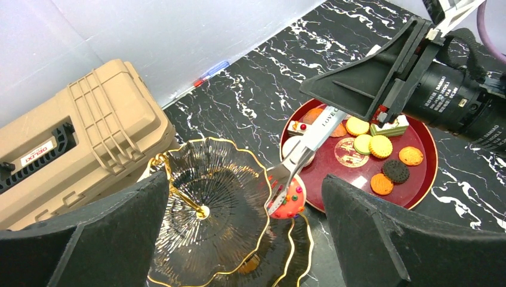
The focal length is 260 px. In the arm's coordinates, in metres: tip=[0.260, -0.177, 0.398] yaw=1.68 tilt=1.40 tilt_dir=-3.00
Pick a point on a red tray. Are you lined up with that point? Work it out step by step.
Red tray: pixel (338, 161)
Going straight down, the gripper lands at: (268, 225)
Offset right in the picture: about 0.128 m
Offset up in the picture: about 0.183 m
Picture right, in the arm's axes = (cos(yaw), sin(yaw)) = (cos(1.68), sin(1.68)) = (-0.109, 0.994)
Picture up, in the arm's axes = (-sin(yaw), cos(yaw)) = (-0.994, -0.109)
Move = offset right * picture right + offset up * picture up = 0.128 * (-0.109, 0.994) + 0.183 * (-0.994, -0.109) = (-0.196, 0.107) m
Goal = tip + move = (0.260, -0.177) + (-0.196, 0.107) = (0.064, -0.070) m
Length of the move = sqrt((-0.196)^2 + 0.107^2) = 0.223 m
Lined up (within 0.02 m)? 0.223 >= 0.02, so no
